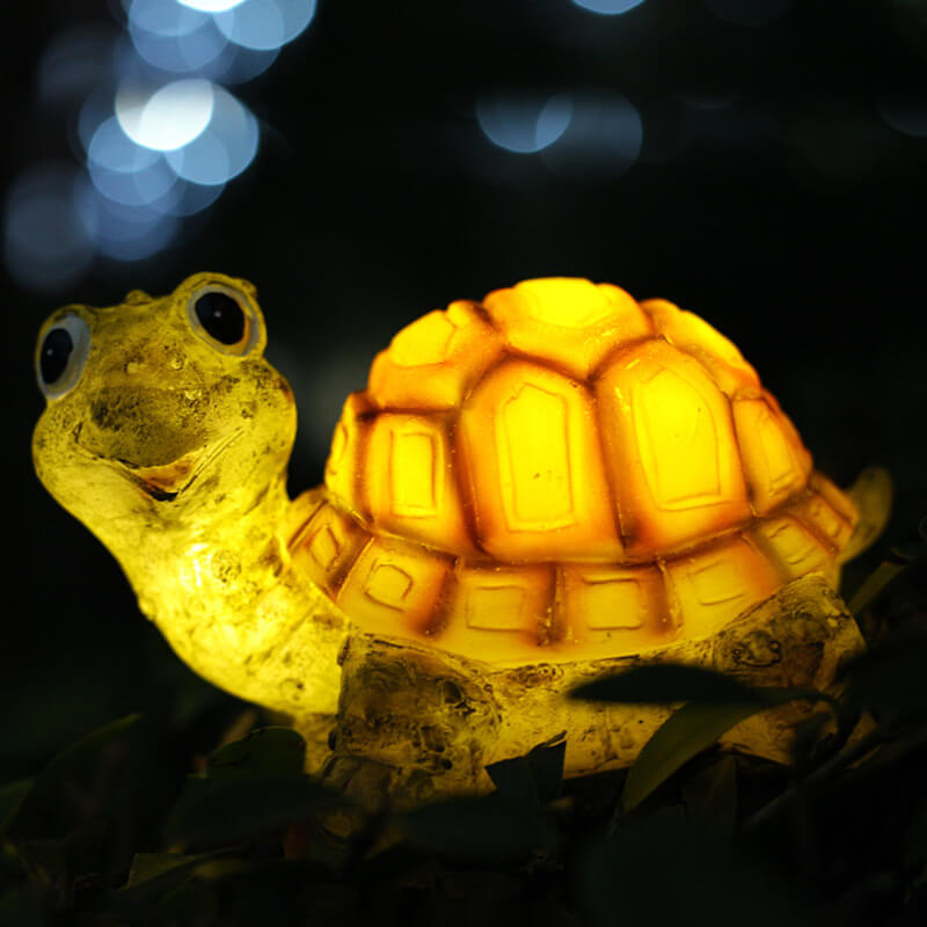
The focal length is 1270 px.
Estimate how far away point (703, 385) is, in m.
0.338
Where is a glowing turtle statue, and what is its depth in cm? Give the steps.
Pixel: (457, 523)
Opposite edges: (39, 465), (839, 569)
Size in the image = √((839 - 39)² + (569 - 465)²) = 807 px
Actual size ≈ 21.2 cm
Depth = focal length × actual size / size in the image = 1270 × 21.2 / 807 = 33.4 cm
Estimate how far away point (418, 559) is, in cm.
33.0
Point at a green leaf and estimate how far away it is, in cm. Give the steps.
Pixel: (681, 688)
Opposite edges: (575, 688), (825, 695)
Size in the image = √((825 - 575)² + (695 - 688)²) = 250 px
Actual size ≈ 5.1 cm
Depth = focal length × actual size / size in the image = 1270 × 5.1 / 250 = 25.9 cm
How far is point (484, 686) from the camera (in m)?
0.334
